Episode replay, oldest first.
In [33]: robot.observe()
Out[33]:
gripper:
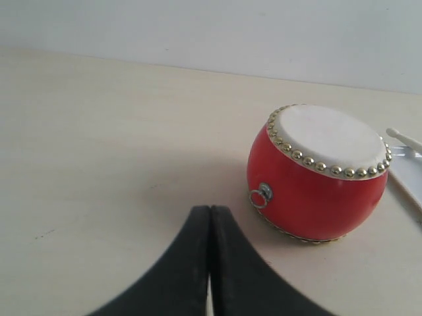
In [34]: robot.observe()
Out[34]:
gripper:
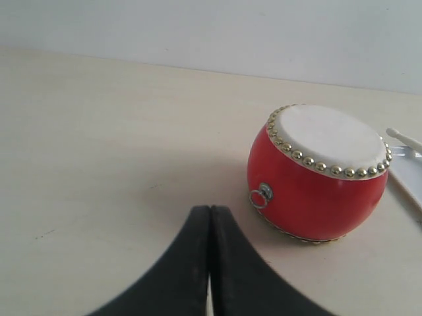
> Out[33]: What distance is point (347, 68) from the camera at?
69.8 centimeters
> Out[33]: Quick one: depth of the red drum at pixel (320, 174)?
28.3 centimeters
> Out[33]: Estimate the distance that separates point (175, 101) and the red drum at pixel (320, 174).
32.7 centimeters
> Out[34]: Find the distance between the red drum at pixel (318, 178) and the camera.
28.4 centimeters
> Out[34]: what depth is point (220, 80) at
65.2 centimeters
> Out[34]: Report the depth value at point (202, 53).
66.3 centimeters
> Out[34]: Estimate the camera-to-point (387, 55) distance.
68.3 centimeters
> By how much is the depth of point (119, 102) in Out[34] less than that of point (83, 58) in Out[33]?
12.2 centimeters
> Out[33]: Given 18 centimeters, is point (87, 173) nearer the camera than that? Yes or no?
no
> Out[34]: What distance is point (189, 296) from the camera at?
6.4 centimeters
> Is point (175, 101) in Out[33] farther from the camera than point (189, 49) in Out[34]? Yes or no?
no
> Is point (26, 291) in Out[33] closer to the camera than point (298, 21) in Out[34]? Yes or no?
yes
